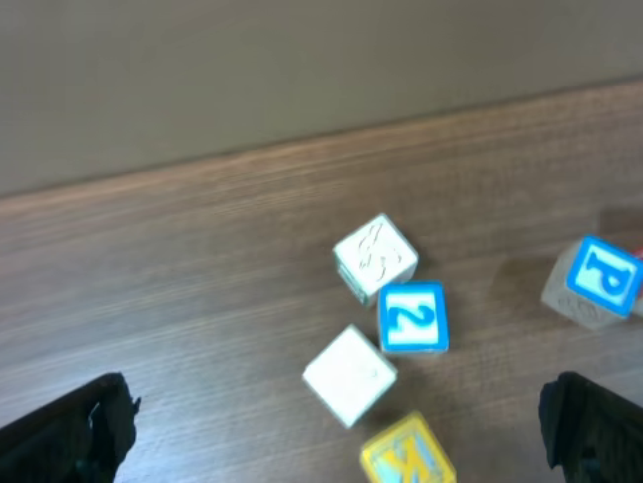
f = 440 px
Question: Does the blue-teal cube at (413, 313) fit in 4.3 centimetres of space side to side? True or false?
Answer: true

